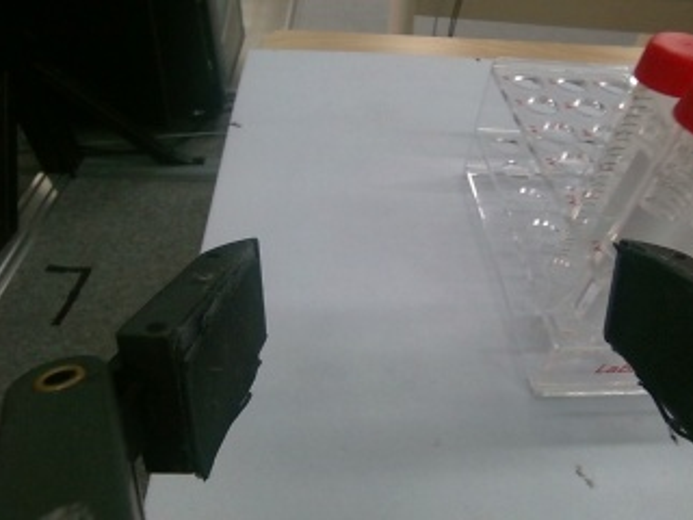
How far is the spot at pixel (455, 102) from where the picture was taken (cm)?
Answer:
About 36 centimetres from the camera.
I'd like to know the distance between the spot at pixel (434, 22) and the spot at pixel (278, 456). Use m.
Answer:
Looks like 1.59 metres.
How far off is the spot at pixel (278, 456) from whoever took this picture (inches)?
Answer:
Looks like 7 inches.
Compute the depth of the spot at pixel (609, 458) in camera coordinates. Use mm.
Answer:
Its depth is about 169 millimetres.
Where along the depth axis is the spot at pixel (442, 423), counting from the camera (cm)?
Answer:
Close to 18 centimetres.
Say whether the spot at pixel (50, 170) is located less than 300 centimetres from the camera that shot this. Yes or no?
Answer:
Yes.
